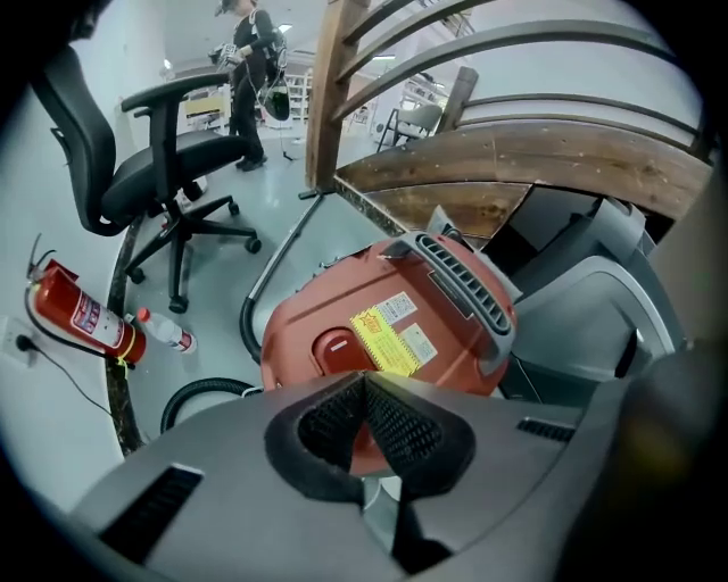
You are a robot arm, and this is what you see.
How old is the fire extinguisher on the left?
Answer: I can't tell the fire extinguisher's age from this photo.
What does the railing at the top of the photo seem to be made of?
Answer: Brown wood
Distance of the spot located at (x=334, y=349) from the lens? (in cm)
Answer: I'd say 12.2 centimetres.
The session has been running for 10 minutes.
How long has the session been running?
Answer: The session has been running for 10 minutes.
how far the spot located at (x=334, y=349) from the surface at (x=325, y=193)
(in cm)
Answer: Just about 119.8 centimetres.
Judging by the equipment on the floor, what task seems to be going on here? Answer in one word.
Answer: Cleaning
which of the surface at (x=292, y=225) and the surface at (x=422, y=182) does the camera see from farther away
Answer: the surface at (x=292, y=225)
